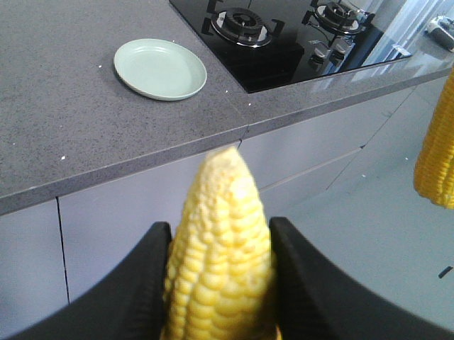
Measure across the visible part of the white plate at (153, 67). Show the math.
True span ≈ 19.4 cm
Endpoints: (115, 54), (203, 84)
Apparent span = √((203 − 115)² + (84 − 54)²) = 93 px
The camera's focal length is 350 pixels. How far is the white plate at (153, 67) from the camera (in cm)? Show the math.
Depth = focal length × true span / apparent span = 350 × 19.4 / 93 = 73.0 cm
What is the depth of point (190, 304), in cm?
10.0
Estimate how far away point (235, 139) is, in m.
0.757
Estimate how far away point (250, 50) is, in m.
0.928
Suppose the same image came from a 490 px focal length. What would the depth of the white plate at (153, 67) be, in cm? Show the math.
Depth = focal length × true span / apparent span = 490 × 19.4 / 93 = 102.2 cm
